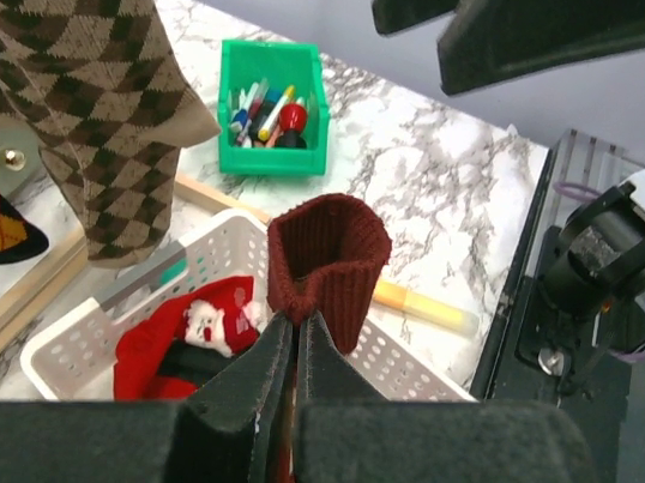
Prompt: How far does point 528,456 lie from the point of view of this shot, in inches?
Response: 1.2

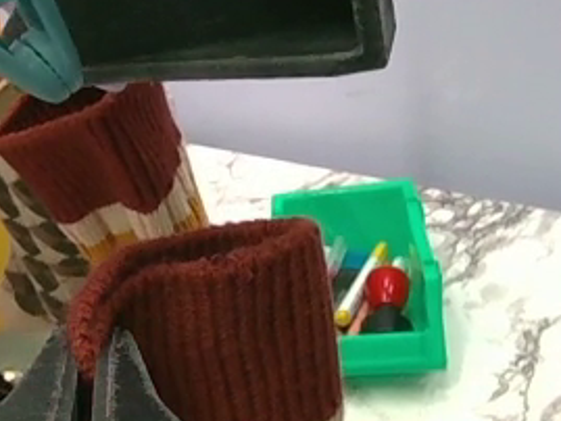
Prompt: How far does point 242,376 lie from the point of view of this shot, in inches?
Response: 5.9

